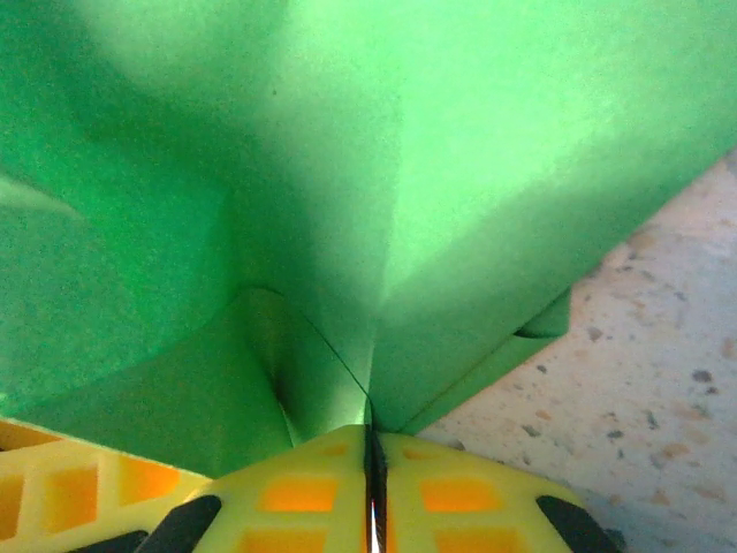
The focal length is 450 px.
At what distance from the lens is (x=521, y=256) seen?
5.6 cm

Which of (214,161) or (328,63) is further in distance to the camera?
(214,161)

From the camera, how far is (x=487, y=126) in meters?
0.052

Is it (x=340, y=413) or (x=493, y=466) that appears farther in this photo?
(x=340, y=413)

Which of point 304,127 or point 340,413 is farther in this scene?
point 340,413

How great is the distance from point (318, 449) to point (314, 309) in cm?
2.5

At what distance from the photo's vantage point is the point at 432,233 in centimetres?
6.3

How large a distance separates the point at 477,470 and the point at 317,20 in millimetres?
71

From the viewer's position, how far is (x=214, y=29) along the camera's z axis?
0.075 m

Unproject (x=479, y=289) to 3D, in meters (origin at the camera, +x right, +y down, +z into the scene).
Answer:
(0.015, 0.001, 0.061)

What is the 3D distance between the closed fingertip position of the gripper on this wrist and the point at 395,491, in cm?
2.9

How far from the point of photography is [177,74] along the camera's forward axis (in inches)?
3.23

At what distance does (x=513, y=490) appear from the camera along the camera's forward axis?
0.211 feet

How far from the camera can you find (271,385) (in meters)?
0.100

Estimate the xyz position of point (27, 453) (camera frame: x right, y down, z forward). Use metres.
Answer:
(-0.057, 0.029, 0.074)

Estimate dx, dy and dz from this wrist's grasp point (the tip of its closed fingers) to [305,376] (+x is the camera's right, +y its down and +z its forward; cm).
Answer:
(-1.5, -1.4, 0.3)

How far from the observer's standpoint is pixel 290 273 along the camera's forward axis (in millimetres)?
88

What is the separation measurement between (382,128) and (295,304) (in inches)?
1.63

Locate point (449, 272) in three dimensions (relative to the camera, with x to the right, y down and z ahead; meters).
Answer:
(0.011, -0.001, 0.063)

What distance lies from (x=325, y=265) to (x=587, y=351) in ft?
0.144

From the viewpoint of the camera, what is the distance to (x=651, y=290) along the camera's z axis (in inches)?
1.96

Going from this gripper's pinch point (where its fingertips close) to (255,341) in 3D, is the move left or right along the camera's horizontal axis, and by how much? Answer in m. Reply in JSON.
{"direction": "left", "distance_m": 0.026}

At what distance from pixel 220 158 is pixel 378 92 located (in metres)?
0.039

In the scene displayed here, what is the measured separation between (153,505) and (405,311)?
5.5 cm
